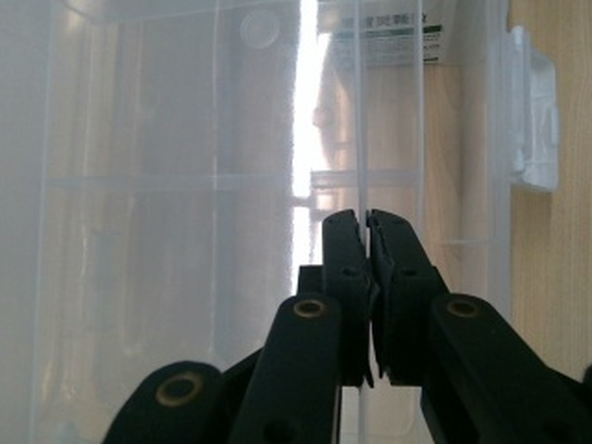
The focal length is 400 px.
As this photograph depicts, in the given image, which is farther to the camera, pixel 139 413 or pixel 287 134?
pixel 287 134

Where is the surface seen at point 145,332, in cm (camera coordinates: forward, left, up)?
(26.2, 9.6, -7.0)

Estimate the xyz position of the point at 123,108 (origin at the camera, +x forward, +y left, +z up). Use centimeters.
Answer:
(26.7, 11.2, 7.4)

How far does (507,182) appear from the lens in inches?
6.30

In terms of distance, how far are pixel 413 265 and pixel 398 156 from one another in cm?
19.4

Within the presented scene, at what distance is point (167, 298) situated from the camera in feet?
0.84

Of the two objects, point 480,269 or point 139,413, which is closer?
point 139,413

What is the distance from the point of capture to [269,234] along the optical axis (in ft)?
0.78

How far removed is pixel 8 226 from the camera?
0.29 m

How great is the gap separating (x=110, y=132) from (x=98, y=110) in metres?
0.02

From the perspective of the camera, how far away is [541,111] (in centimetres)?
19.4

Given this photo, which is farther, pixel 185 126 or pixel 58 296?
pixel 58 296

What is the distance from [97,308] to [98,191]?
77 millimetres

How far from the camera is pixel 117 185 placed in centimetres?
26.7

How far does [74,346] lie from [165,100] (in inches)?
6.91

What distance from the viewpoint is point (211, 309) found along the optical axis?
9.77 inches

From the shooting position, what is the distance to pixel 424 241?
10.15 inches

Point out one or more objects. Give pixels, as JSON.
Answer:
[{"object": "thin clear wall", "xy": [357, 111]}]
